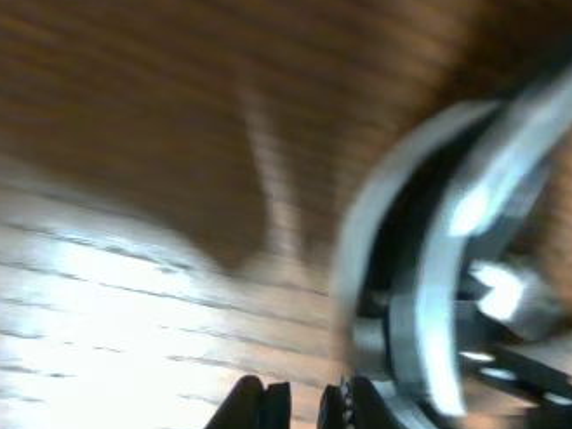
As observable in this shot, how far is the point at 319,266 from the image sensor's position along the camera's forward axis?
115mm

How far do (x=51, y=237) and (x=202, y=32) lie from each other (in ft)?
0.14

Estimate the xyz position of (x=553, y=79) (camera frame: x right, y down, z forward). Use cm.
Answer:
(5.1, -2.6, 10.4)

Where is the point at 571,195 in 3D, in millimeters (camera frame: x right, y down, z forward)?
(64, -4, 125)

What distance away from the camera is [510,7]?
10.0 cm

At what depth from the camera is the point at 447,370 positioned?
4.97 inches

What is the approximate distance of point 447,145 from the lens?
0.11 meters

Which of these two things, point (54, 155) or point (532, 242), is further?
point (532, 242)

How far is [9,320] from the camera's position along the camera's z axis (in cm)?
10.3

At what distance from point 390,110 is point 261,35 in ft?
0.09

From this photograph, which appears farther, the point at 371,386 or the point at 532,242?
the point at 532,242

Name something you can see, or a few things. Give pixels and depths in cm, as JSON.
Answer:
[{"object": "blurred coils", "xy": [442, 278], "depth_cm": 11.4}]

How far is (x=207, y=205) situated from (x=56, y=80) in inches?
1.27

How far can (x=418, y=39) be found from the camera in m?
0.10

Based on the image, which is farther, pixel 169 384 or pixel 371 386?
pixel 169 384

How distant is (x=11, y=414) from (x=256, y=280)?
5.5 centimetres

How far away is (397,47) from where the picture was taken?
0.321 feet

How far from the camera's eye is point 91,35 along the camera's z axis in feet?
0.28
